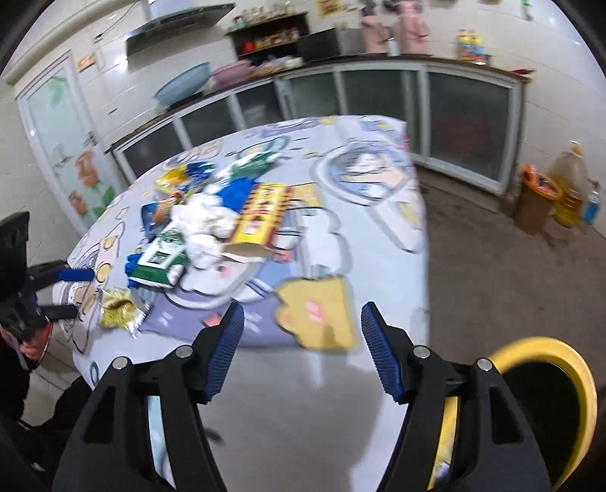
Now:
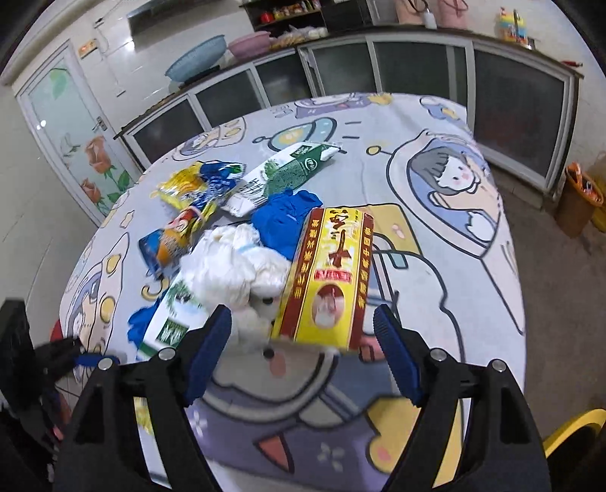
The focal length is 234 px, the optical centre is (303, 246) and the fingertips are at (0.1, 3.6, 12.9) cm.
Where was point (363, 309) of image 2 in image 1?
[276, 229]
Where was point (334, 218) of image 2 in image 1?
[267, 187]
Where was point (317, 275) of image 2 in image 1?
[250, 213]
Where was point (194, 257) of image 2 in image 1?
[179, 207]
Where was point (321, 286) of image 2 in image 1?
[252, 217]
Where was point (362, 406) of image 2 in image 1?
[275, 287]
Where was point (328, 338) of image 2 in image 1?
[252, 240]
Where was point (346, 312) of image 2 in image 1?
[264, 227]
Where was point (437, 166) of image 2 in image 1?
[350, 160]
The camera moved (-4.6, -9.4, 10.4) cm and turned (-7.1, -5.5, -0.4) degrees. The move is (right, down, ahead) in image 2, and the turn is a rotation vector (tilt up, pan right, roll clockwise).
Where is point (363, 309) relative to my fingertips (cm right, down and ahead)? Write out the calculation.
Match in image 1: (276, 229)
Lens distortion: small
Corrected for the turn = (276, 229) rotated by (7.1, 5.5, 0.4) degrees = (299, 200)
Shift in y = 200 - 309 = -109 px
Pixels from centre = 200 - 246 = -46 px
Depth = (focal length * move down - pixels from centre * move ahead) / shift = (234 * (-9.4) - (-46) * 10.4) / (-109) = (-2199.6 - (-478.4)) / (-109) = -1721.2 / (-109) = 15.8 cm
Right of the camera ≈ 4.3 cm
Down from the camera ≈ 4.5 cm
Offset = (right, down, depth) - fingertips = (4.3, 4.5, 15.8) - (0.1, 3.6, 12.9) = (4.2, 0.9, 2.9) cm
Is that point where the fingertips would close? no
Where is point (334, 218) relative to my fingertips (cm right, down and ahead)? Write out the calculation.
Match in image 1: (267, 187)
Lens distortion: small
Corrected for the turn = (267, 187) rotated by (7.1, 5.5, 0.4) degrees = (289, 156)
Shift in y = 156 - 218 = -62 px
Pixels from centre = 156 - 246 = -90 px
Depth = (focal length * move down - pixels from centre * move ahead) / shift = (234 * (-9.4) - (-90) * 10.4) / (-62) = (-2199.6 - (-936)) / (-62) = -1263.6 / (-62) = 20.4 cm
Right of the camera = (x - centre x) * depth / focal length = (334 - 303) * 20.4 / 234 = 2.7 cm
Down from the camera = (y - centre y) * depth / focal length = (218 - 246) * 20.4 / 234 = -2.4 cm
Offset = (right, down, depth) - fingertips = (2.7, -2.4, 20.4) - (0.1, 3.6, 12.9) = (2.6, -6.0, 7.5) cm
Is that point where the fingertips would close? no
